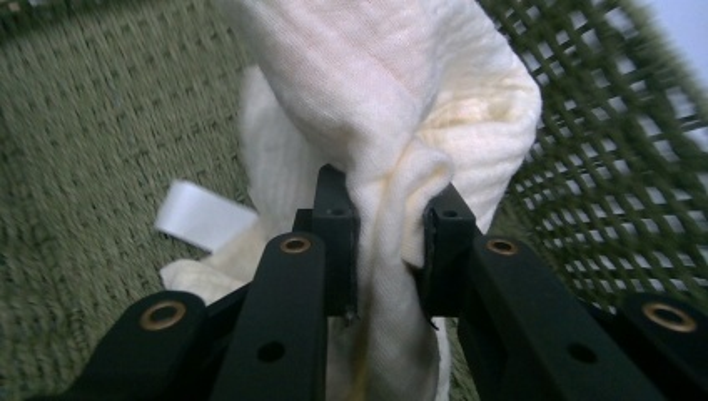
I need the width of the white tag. It's about 3 centimetres across.
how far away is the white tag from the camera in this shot Looks like 20 centimetres.
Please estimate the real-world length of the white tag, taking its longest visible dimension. Around 5 centimetres, longest side.
